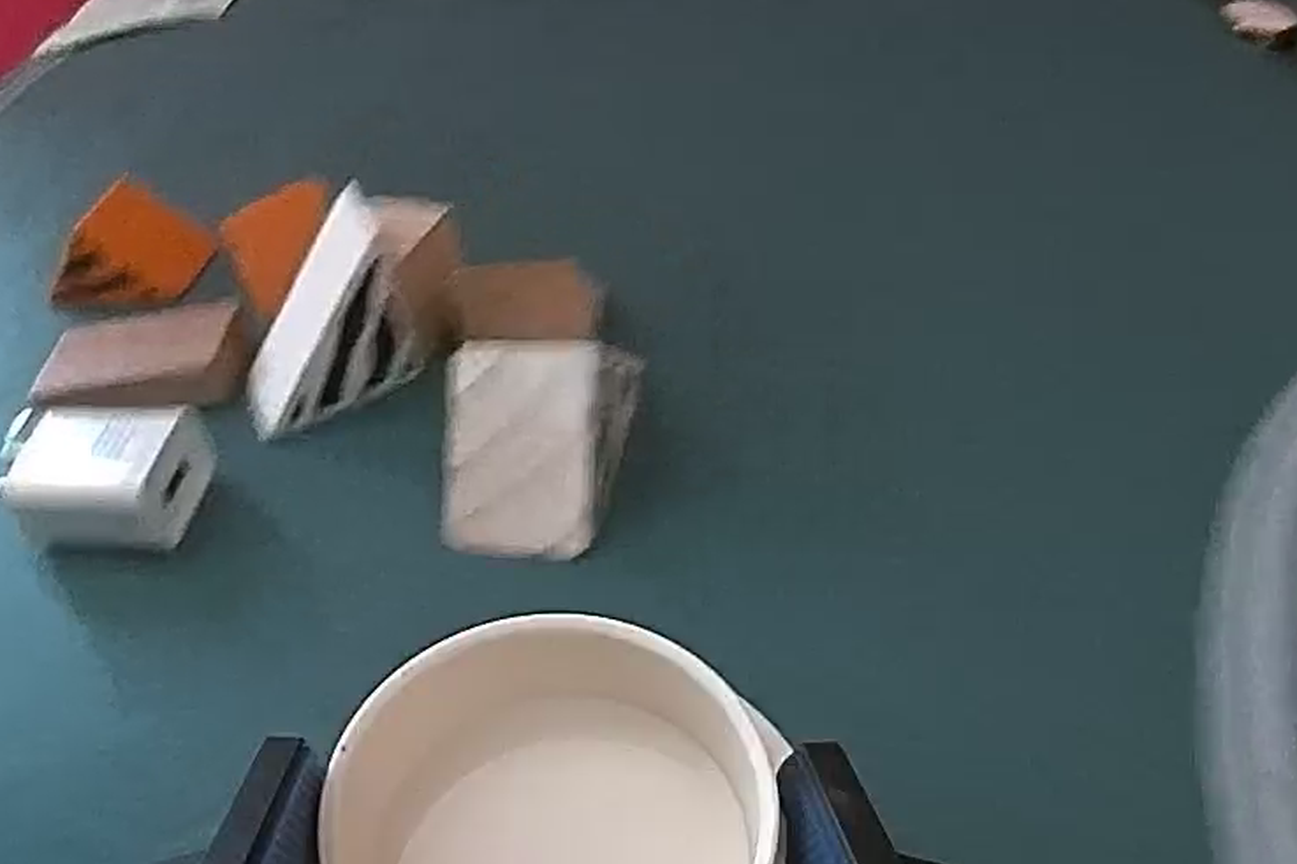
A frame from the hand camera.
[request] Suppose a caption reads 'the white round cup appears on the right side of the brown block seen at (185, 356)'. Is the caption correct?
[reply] yes
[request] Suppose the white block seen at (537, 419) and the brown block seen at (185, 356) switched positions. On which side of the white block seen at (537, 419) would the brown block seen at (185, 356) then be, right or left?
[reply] right
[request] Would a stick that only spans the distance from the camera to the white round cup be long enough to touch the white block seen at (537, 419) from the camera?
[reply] no
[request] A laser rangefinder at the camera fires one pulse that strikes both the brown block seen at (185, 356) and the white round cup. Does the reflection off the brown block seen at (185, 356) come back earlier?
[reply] no
